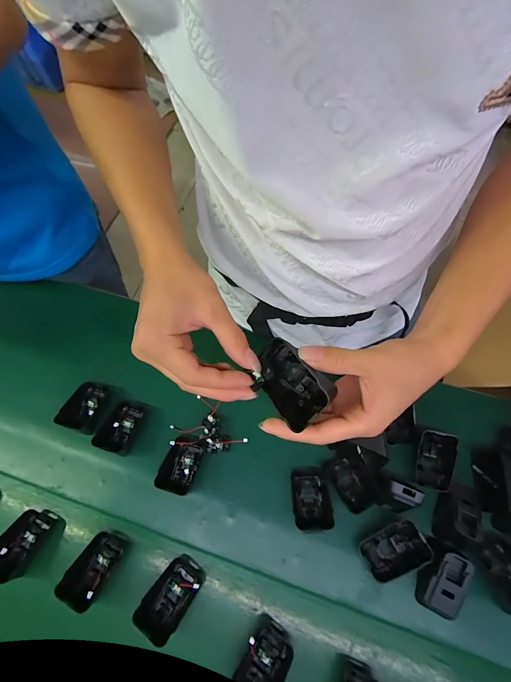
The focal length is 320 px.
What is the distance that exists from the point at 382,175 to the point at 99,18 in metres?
0.221

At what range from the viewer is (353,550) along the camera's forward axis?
376mm

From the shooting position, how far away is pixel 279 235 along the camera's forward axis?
0.879ft

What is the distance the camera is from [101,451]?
0.432 m

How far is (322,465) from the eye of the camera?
410 millimetres

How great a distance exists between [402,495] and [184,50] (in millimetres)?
422

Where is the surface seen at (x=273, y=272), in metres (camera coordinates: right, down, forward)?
(0.017, -0.066, 0.306)

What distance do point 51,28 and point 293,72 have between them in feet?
0.585

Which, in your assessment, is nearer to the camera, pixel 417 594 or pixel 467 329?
pixel 467 329

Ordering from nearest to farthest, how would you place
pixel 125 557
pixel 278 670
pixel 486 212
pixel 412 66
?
1. pixel 412 66
2. pixel 486 212
3. pixel 278 670
4. pixel 125 557

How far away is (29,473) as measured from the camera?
16.56 inches

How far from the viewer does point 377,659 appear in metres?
0.341

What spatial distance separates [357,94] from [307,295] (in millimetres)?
166

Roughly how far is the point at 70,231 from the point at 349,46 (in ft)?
1.565

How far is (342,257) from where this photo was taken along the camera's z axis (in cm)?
27.9

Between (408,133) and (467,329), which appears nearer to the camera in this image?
(408,133)

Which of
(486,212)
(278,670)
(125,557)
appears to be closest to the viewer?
(486,212)

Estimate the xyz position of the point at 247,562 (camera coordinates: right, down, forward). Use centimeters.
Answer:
(-1.0, 25.7, 37.0)

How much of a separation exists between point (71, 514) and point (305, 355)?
0.386m

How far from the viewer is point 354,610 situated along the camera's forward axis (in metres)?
0.355

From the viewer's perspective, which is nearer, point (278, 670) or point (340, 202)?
point (340, 202)

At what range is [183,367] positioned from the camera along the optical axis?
0.233m

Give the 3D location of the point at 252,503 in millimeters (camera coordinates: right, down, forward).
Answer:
(-4, 204, 401)
